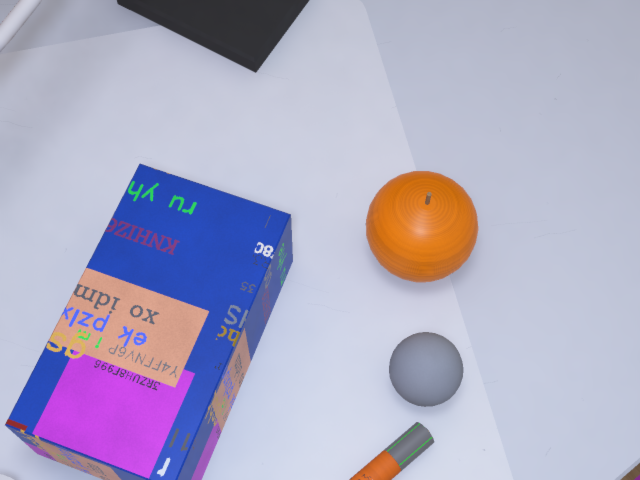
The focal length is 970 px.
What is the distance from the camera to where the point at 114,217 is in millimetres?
513

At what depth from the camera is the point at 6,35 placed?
0.456m

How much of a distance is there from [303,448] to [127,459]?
0.106 meters

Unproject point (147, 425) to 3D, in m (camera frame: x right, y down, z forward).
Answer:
(-0.083, 0.089, 0.466)

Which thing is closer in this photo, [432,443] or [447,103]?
[432,443]

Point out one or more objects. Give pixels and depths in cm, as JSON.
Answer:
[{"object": "ball", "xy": [426, 369], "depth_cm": 50.4}, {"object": "box", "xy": [157, 333], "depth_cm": 48.6}]

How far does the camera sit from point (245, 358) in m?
0.525

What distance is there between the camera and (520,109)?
61.9 cm

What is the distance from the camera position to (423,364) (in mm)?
505

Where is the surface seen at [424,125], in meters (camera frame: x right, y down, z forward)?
(0.066, -0.072, 0.613)

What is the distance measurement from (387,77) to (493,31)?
0.080 metres

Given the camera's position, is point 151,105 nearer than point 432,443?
No

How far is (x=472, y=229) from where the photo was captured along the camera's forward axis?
1.747ft

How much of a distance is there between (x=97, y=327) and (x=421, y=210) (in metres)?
0.179

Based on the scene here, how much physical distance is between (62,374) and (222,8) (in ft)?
0.895

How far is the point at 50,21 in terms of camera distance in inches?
25.40

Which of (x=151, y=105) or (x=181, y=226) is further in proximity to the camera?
(x=151, y=105)

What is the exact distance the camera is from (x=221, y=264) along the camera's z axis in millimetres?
502
